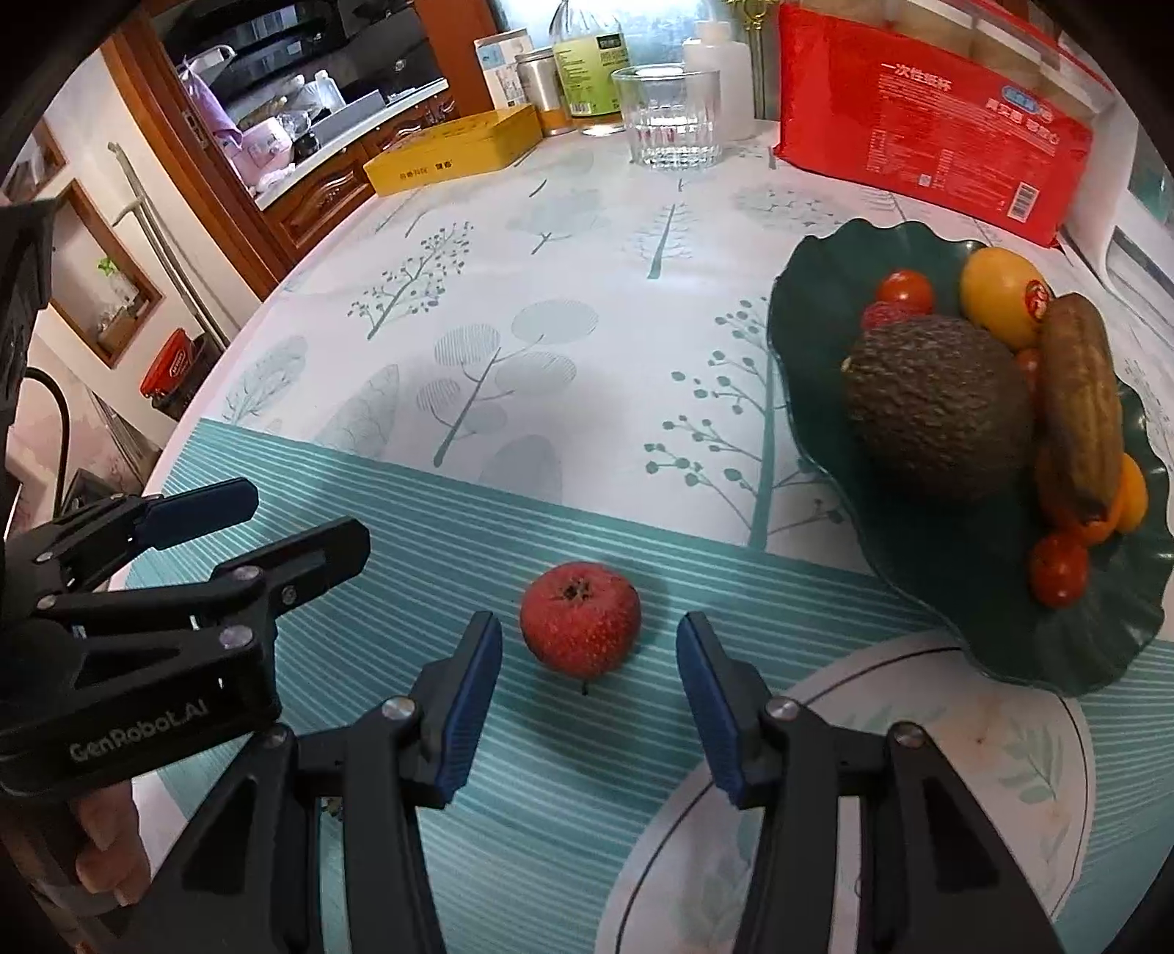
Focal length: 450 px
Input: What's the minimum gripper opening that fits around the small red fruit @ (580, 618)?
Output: 3.3 cm.
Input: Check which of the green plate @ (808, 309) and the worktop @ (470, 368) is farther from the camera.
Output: The worktop.
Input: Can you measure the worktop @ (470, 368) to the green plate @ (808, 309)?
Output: 15.4 cm.
